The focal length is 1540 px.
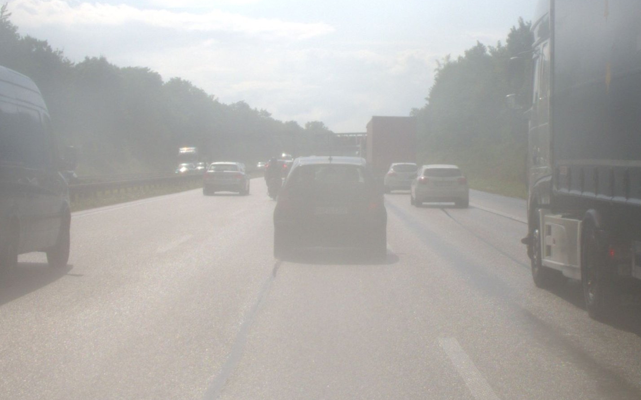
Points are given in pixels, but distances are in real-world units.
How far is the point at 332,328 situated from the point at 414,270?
7355mm

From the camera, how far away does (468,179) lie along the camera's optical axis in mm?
50130

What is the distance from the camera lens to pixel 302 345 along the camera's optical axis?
1271 cm

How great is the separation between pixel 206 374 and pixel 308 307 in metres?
4.80

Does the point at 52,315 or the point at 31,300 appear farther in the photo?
the point at 31,300

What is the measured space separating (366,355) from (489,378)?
1.48 m

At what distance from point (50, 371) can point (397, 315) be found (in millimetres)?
4848

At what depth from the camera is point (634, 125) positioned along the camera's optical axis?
13.1 meters

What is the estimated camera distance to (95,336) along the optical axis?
13.4 meters

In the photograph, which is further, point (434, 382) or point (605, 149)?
point (605, 149)

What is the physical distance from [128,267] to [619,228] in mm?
9476

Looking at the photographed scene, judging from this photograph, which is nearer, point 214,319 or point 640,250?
point 640,250

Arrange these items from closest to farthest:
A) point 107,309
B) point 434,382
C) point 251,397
point 251,397 → point 434,382 → point 107,309

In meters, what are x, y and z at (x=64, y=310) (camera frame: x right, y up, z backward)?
(-2.60, -1.11, -15.66)

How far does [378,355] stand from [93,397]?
9.78ft

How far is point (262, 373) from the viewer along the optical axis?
11228 mm

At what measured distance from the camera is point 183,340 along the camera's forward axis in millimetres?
13050

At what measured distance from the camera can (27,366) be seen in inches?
446

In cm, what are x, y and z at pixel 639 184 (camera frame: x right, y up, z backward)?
(264, 13, -1268)

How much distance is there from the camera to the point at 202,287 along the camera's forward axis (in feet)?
60.7

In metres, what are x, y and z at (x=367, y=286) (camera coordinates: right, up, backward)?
(0.57, -1.04, -18.73)

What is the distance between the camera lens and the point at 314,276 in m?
20.4

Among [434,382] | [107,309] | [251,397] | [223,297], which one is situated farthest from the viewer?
[223,297]
